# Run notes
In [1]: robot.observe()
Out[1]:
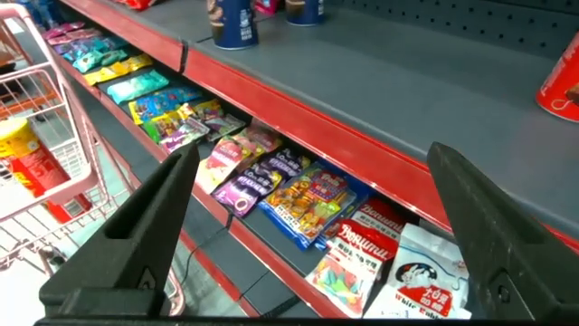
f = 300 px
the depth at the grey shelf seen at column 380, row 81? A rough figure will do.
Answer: 344 millimeters
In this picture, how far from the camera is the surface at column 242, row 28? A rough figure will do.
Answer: 382 millimeters
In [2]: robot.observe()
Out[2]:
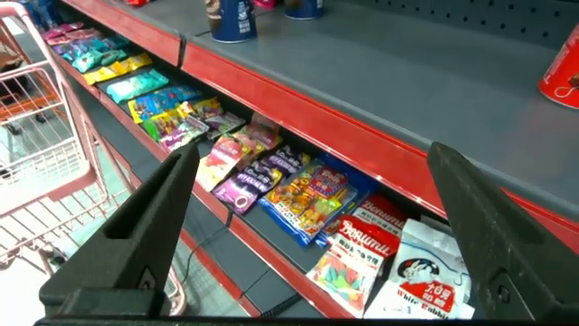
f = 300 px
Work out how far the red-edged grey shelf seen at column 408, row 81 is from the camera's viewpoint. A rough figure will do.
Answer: 326 millimeters
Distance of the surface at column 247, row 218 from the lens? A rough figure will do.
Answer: 698 millimeters
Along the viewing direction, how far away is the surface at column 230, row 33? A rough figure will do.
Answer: 384 millimeters
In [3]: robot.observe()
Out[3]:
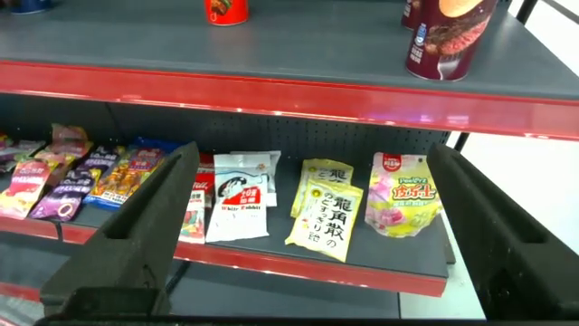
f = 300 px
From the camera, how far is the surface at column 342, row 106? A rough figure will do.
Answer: 314 millimeters
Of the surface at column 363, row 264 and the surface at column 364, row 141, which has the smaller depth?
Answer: the surface at column 363, row 264
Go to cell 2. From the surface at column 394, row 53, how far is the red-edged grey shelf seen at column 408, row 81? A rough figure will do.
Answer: 77 millimeters
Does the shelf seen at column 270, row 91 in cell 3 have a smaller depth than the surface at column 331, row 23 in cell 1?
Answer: yes
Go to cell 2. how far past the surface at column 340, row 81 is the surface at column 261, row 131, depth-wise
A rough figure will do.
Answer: 598 millimeters
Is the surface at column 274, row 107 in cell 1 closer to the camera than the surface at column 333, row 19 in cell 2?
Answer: yes
